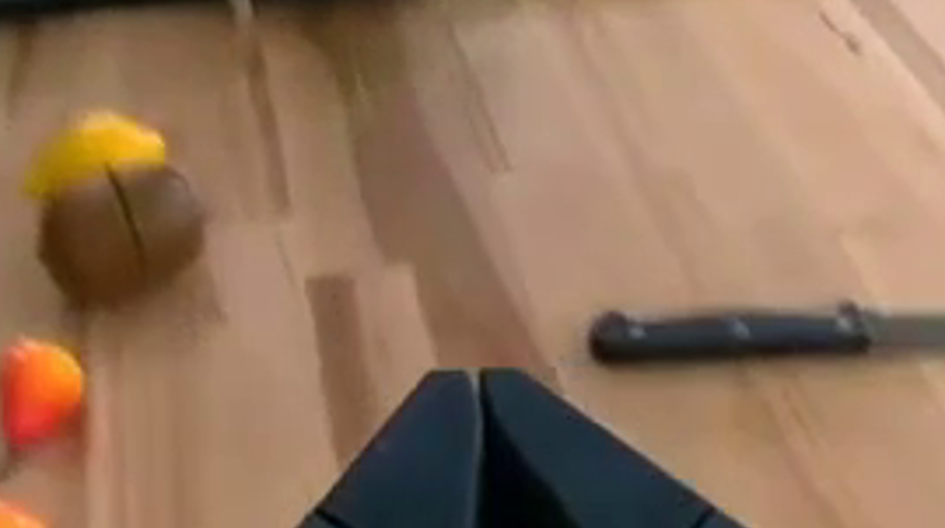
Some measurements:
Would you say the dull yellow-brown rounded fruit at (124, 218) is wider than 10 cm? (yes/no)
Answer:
no
